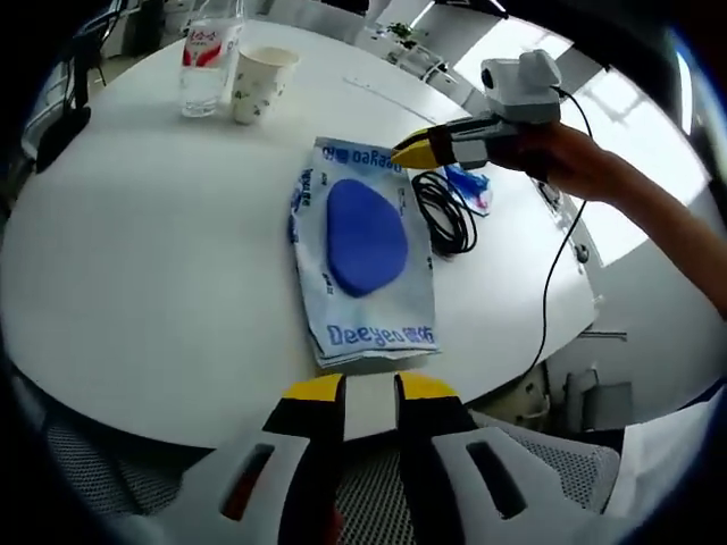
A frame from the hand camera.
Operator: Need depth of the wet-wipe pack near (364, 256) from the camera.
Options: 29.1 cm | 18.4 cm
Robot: 18.4 cm
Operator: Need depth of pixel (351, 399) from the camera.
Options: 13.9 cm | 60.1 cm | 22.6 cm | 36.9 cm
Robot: 13.9 cm
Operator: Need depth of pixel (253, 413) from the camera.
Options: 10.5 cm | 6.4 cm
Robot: 10.5 cm
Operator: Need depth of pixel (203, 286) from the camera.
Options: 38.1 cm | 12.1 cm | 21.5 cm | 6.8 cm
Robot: 12.1 cm
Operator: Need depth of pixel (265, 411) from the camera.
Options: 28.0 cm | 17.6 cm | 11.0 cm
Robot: 11.0 cm
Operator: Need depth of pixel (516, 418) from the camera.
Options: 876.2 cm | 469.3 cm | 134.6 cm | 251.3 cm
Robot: 134.6 cm
